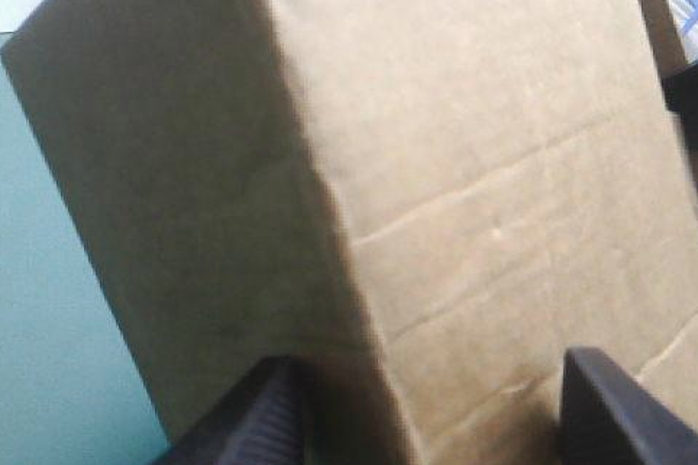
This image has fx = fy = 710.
L/R offset to the box at (364, 141) (m): 0.01 left
